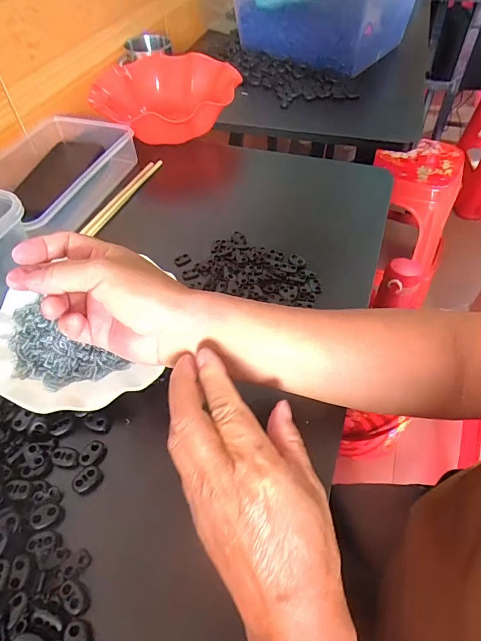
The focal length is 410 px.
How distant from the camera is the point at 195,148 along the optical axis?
0.639 m

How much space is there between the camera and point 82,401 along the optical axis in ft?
1.099

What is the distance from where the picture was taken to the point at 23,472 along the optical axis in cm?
31.3

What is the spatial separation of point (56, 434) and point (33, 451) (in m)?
0.022

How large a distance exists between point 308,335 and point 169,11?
116.8cm

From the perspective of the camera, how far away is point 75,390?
13.77 inches

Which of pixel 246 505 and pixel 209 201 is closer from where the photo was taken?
pixel 246 505

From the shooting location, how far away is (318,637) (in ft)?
0.643

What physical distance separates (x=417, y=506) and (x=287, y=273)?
0.821 ft

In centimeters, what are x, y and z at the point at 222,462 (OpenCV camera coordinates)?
(-1.0, 7.7, 21.9)

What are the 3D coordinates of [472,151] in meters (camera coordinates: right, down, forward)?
(1.068, -0.778, 1.868)

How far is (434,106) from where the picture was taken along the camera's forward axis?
1.898m

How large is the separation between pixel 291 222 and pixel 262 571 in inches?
24.13

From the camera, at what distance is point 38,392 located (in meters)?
0.346

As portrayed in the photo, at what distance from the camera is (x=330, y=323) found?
0.956 feet

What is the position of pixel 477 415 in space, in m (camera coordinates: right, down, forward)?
(0.184, 0.074, 0.316)

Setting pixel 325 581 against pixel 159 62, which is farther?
pixel 159 62

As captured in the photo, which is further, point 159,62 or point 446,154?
point 446,154

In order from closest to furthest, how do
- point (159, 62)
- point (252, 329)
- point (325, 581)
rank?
point (325, 581) → point (252, 329) → point (159, 62)

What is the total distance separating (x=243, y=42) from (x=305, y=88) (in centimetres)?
21.1

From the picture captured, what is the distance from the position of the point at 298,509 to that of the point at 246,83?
813 millimetres

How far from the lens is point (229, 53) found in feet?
2.903

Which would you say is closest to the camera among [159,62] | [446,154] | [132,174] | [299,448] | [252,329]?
[299,448]
